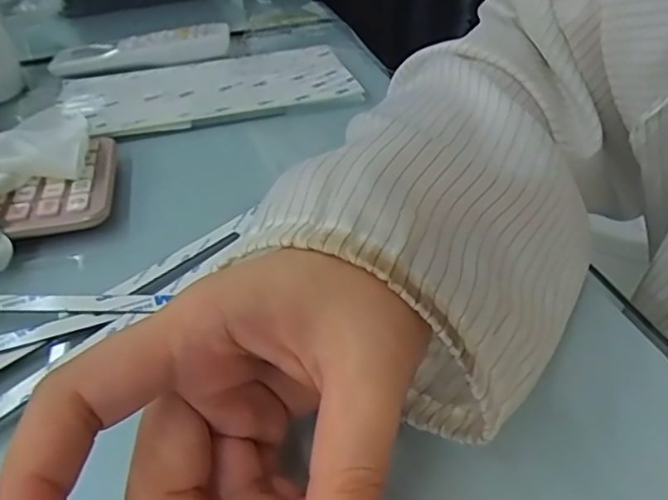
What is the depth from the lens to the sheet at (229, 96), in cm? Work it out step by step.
Edge pixels: (72, 111), (350, 73)
Actual size across the line of sight ≈ 23.1 cm
Size in pixels = √((350 − 72)² + (111 − 73)²) = 281 px
Focal length ≈ 600 px
Distance from the camera = focal length × actual size / size in pixels = 600 × 23.1 / 281 = 49.3 cm
